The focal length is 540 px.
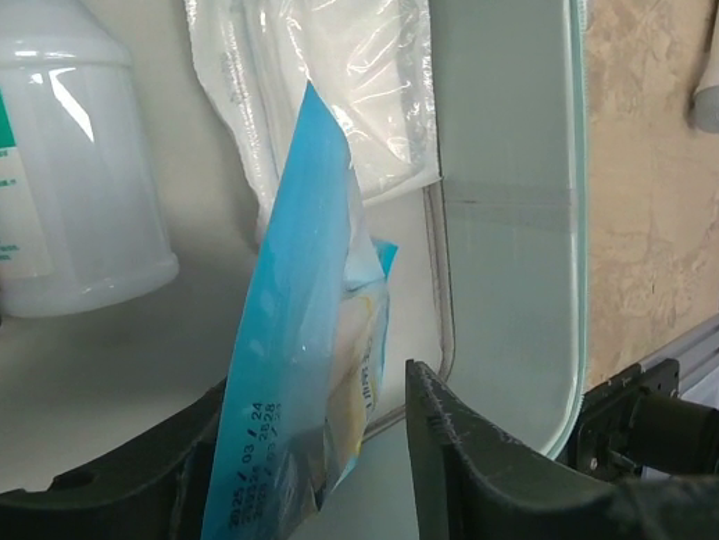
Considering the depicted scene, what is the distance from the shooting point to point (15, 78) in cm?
11.9

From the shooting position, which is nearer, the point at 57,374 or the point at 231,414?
the point at 231,414

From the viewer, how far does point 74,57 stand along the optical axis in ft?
0.41

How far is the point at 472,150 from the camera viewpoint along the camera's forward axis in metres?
0.25

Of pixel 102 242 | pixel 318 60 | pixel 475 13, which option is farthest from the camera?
pixel 475 13

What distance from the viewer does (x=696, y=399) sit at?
587mm

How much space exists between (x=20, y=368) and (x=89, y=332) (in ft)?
0.07

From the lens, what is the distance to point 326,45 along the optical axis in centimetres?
19.9

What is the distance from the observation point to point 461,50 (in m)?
0.24

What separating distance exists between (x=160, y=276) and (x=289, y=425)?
0.07 meters

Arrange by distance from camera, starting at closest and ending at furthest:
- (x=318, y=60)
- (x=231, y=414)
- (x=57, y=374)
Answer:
(x=231, y=414) → (x=57, y=374) → (x=318, y=60)

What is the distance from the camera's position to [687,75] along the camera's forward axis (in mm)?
486

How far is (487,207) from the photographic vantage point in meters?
0.25

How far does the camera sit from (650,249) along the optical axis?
47.4 centimetres

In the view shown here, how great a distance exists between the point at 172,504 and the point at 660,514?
58 mm

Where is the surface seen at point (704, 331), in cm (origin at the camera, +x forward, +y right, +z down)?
(59.1, 38.5, 6.8)

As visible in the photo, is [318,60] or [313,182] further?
[318,60]

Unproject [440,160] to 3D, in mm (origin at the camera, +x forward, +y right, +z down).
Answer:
(268, 40, -54)

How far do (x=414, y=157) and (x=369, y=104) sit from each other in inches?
1.39

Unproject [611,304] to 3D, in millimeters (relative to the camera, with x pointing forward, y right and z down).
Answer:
(436, 206, 28)

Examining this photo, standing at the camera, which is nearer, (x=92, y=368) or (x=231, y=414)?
(x=231, y=414)

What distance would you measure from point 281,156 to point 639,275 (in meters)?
0.38

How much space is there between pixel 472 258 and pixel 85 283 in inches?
7.11
